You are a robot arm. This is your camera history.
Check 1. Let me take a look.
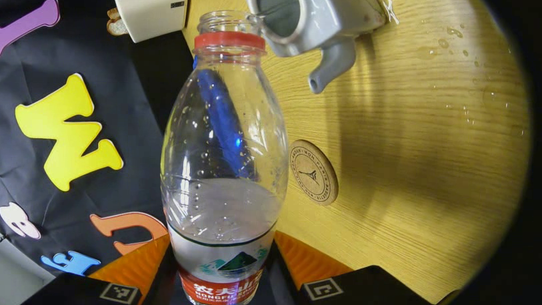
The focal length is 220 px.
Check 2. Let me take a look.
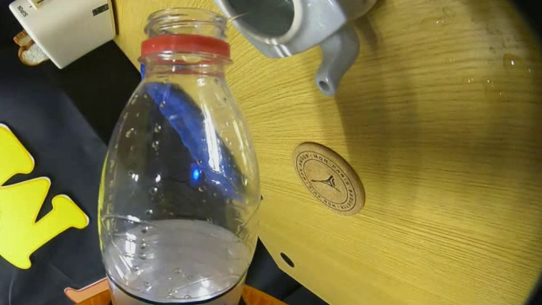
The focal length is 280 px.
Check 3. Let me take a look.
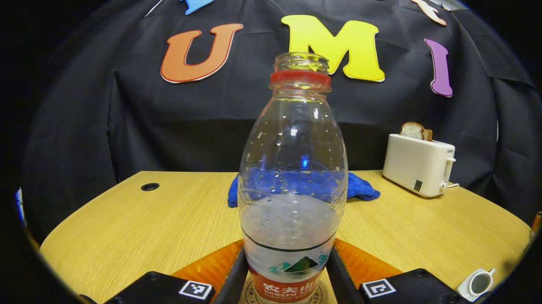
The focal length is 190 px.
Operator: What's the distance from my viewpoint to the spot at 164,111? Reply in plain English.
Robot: Estimated at 0.477 m.
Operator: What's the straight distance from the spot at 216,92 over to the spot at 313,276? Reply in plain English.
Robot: Just about 0.499 m.
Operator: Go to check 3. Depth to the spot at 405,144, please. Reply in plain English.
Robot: I'd say 0.372 m.
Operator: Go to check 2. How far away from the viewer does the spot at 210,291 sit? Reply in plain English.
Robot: 0.084 m.
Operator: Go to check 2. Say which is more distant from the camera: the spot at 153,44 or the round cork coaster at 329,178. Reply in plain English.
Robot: The round cork coaster at 329,178 is the farther one.
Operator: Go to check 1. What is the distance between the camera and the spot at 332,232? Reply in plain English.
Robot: Looks like 0.304 m.
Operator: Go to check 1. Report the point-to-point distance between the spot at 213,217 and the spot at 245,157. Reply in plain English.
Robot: Around 0.033 m, point to point.
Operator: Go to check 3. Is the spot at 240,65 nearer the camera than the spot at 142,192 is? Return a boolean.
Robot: False
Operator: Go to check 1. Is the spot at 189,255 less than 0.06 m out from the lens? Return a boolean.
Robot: False
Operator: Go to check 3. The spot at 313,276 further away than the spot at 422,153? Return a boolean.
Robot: False
